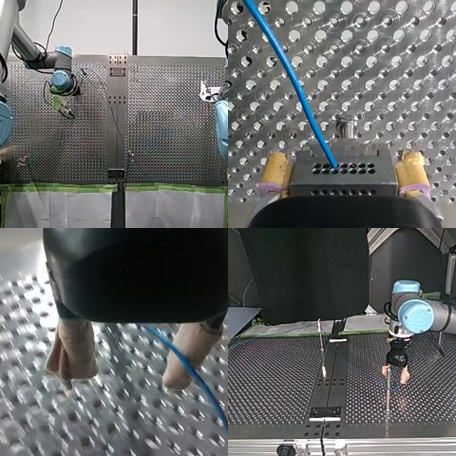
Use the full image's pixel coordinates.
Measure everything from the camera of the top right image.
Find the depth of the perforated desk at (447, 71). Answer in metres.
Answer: 0.238 m
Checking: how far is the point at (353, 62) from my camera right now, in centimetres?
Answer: 23.4 cm
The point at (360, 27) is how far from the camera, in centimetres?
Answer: 22.1 cm
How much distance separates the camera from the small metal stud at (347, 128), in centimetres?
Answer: 25.4 cm
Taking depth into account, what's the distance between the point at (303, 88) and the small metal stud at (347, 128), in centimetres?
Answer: 5.2 cm
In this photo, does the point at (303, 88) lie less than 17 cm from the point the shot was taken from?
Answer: nope
